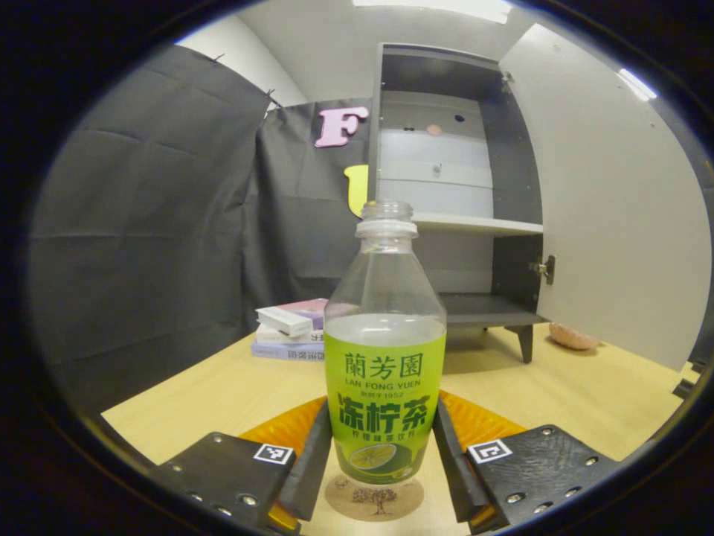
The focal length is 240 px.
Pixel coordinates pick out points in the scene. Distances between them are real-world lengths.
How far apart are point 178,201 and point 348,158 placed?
0.836 metres

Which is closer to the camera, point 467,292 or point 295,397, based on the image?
point 295,397

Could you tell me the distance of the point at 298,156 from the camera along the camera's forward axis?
1.123 m

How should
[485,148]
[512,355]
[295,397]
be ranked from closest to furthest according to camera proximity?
[295,397]
[512,355]
[485,148]

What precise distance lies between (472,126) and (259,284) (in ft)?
3.883

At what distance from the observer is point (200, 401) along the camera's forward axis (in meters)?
0.283

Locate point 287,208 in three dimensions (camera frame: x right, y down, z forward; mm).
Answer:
(-333, -317, 1064)

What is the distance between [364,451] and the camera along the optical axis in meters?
0.090

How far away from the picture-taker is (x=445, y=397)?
0.117 meters

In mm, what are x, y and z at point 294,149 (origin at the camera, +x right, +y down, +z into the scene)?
(-359, -741, 1132)

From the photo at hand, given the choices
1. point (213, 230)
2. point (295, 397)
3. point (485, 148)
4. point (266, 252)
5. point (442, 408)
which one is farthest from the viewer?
point (266, 252)

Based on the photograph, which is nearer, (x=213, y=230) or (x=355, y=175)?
(x=213, y=230)

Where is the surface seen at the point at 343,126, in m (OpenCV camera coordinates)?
(-0.096, -0.917, 1.133)

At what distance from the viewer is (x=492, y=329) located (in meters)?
0.663

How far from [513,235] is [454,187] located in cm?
26.8

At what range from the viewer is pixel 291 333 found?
0.516 metres

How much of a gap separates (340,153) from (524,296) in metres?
1.113

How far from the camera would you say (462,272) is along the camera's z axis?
26.01 inches

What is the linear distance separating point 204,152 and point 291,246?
68.6 cm

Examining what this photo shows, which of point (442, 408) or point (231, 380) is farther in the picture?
point (231, 380)

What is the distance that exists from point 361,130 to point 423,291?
1.340 m

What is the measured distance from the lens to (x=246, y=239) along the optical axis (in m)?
1.057

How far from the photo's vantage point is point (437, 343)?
0.330 ft
